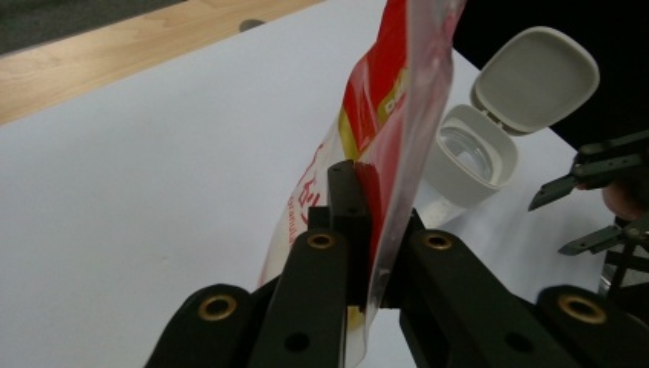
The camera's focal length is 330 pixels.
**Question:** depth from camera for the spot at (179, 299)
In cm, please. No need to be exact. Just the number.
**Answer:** 24

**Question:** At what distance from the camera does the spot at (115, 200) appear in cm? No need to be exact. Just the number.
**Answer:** 25

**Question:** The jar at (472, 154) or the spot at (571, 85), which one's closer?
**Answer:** spot at (571, 85)

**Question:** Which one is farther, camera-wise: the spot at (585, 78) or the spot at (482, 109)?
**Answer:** spot at (482, 109)

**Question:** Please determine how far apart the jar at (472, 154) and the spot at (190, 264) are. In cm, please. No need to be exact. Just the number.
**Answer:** 26

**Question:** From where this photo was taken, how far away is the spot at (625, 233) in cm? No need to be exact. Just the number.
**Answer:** 26

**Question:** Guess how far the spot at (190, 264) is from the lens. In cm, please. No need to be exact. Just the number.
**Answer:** 25

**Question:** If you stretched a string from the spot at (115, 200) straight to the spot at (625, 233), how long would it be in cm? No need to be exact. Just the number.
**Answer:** 40

